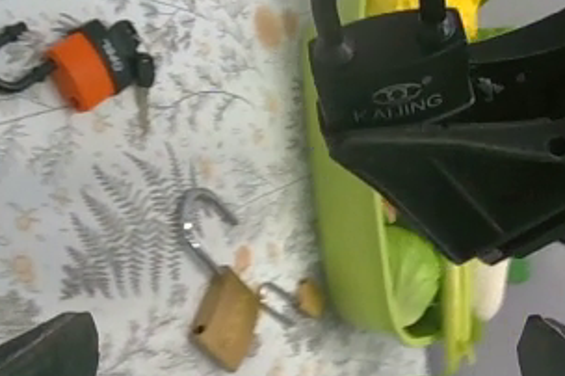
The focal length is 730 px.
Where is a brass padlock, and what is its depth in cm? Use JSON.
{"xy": [227, 315], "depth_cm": 54.8}
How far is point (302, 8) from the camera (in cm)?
70.1
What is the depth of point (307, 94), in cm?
68.6
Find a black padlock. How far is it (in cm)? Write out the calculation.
Location: (389, 69)
Endpoints: (311, 41), (460, 19)
Size in the image = sqrt((460 - 311)**2 + (41 - 19)**2) = 151 px
Real size ~ 4.9 cm
Distance = focal length * real size / size in the image = 730 * 4.9 / 151 = 23.7 cm
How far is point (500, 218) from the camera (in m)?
0.28
